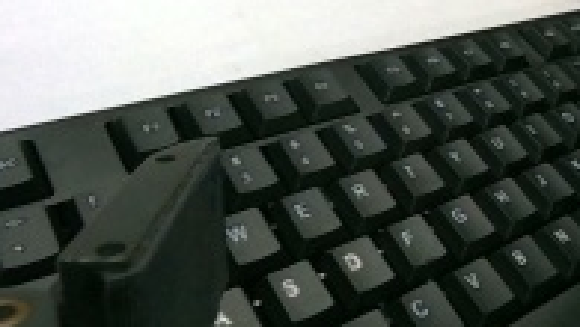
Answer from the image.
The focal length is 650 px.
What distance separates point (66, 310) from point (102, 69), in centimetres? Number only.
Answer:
16.6
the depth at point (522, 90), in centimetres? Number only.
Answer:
22.9
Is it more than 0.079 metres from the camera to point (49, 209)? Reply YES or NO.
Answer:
YES
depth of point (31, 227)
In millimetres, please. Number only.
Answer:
158
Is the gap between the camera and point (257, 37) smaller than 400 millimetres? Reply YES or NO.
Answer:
YES
